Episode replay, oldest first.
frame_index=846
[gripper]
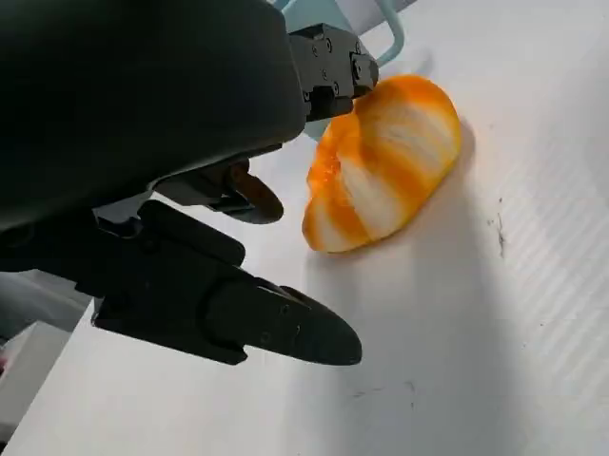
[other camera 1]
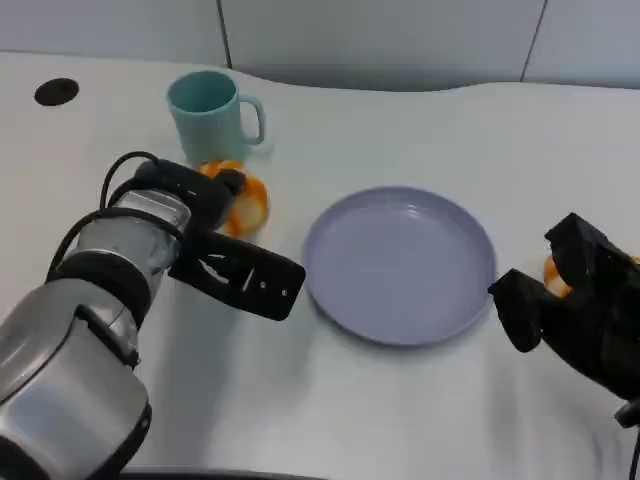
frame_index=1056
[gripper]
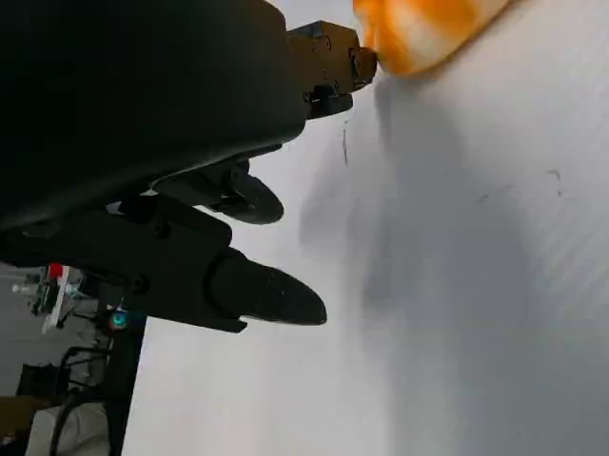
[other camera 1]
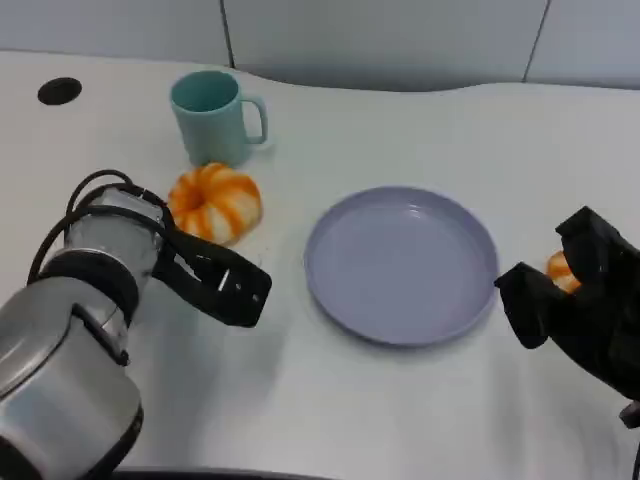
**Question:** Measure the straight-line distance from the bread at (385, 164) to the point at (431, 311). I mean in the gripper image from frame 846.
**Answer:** about 6.8 cm

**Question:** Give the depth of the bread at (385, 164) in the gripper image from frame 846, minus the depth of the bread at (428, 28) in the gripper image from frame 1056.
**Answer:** 2.7 cm

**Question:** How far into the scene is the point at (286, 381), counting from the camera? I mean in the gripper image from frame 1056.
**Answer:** about 19.2 cm

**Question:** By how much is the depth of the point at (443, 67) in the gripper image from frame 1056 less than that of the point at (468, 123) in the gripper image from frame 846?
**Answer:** 4.6 cm

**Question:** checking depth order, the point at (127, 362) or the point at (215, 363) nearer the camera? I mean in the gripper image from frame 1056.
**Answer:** the point at (215, 363)

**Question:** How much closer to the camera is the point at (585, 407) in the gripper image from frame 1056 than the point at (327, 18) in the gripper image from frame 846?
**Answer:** 14.2 cm

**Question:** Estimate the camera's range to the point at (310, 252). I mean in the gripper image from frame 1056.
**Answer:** about 20.8 cm

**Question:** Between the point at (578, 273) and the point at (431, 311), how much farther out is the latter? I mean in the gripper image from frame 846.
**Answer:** about 2.8 cm

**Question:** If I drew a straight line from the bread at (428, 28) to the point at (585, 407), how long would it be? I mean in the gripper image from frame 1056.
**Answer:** about 13.5 cm

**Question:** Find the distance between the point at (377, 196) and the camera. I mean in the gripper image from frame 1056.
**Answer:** about 17.4 cm

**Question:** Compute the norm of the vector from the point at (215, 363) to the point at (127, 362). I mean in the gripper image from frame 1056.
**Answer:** about 168.8 cm

